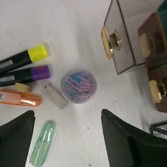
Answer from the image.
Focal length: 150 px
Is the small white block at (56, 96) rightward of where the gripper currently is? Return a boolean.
false
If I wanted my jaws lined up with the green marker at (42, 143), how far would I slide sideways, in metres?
left by 0.051 m
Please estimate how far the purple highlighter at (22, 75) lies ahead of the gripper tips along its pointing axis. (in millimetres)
127 mm
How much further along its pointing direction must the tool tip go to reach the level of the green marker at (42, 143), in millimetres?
28 mm
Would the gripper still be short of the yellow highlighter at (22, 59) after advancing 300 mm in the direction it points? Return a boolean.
false
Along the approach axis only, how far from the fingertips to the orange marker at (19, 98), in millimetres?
95 mm
